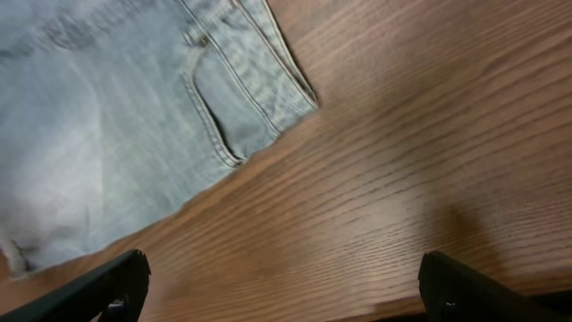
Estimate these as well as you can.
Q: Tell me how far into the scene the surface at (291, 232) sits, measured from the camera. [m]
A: It's about 0.294 metres away.
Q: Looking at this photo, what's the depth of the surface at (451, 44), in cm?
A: The depth is 20.4 centimetres.
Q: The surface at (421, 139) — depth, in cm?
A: Somewhere near 23.1 centimetres.
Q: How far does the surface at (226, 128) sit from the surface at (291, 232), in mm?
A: Straight line: 122 millimetres.
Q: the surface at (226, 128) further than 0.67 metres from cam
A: No
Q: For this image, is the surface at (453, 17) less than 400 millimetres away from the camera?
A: Yes
